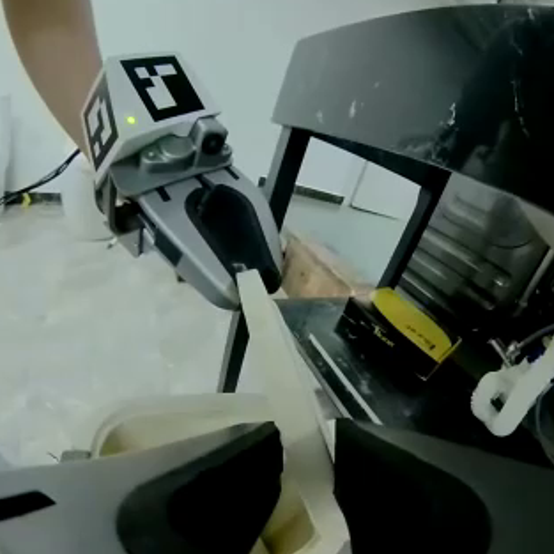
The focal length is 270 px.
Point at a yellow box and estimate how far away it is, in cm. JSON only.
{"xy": [416, 331], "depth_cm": 57.7}
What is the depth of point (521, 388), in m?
0.362
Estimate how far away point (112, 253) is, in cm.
112.9
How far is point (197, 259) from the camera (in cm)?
16.0
